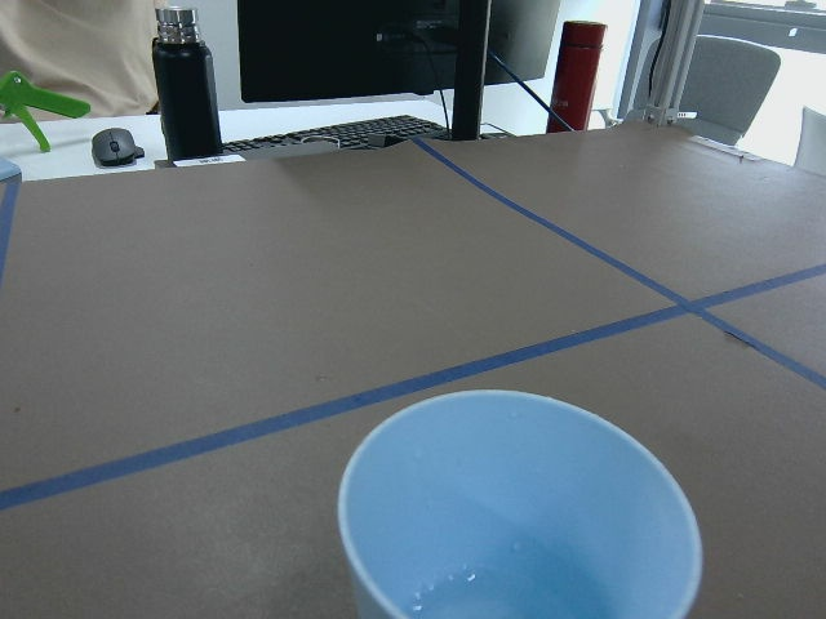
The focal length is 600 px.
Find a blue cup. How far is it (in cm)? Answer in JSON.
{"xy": [492, 503], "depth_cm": 20.2}
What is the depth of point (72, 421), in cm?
26.8
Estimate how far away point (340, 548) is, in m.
0.217
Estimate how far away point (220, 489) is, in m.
0.239
